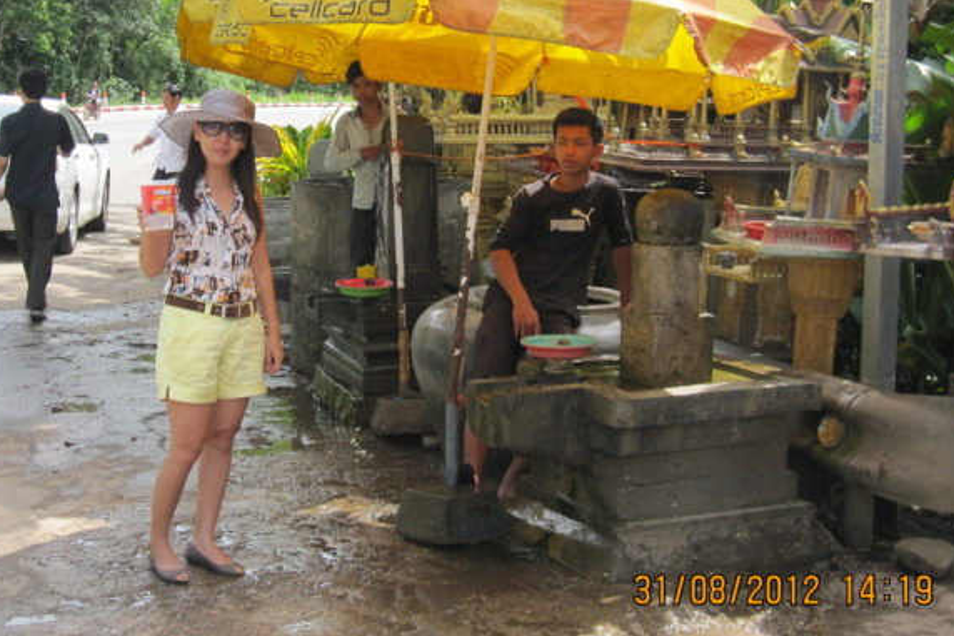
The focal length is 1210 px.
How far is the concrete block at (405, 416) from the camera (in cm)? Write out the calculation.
Edge pixels: (369, 424), (431, 423)
Physical span ≈ 33.9 cm
Span in pixels = √((431 - 369)² + (424 - 423)²) = 62 px
Depth = focal length · physical span / span in pixels = 1210 · 33.9 / 62 = 661.6 cm
